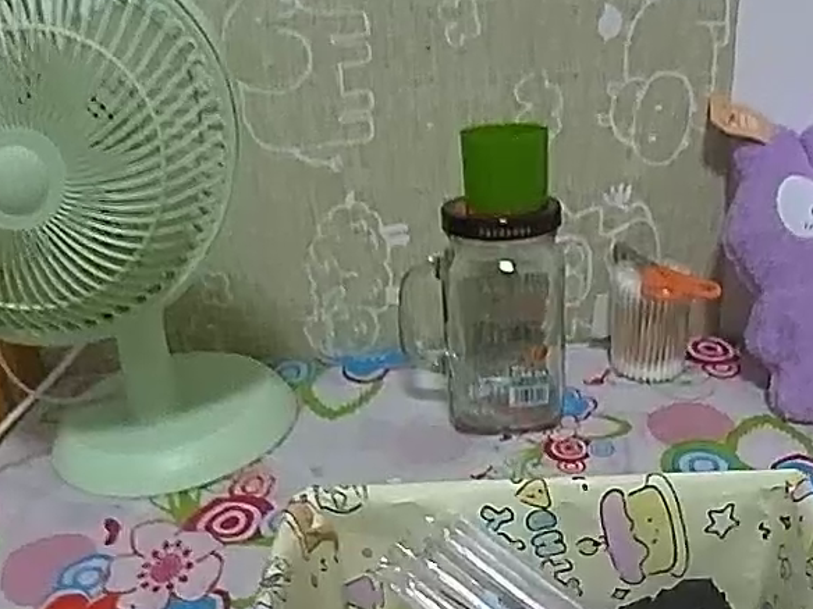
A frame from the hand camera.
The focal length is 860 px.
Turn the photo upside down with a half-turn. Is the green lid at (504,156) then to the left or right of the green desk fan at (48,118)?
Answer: Left
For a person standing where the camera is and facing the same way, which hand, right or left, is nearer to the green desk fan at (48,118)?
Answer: Left
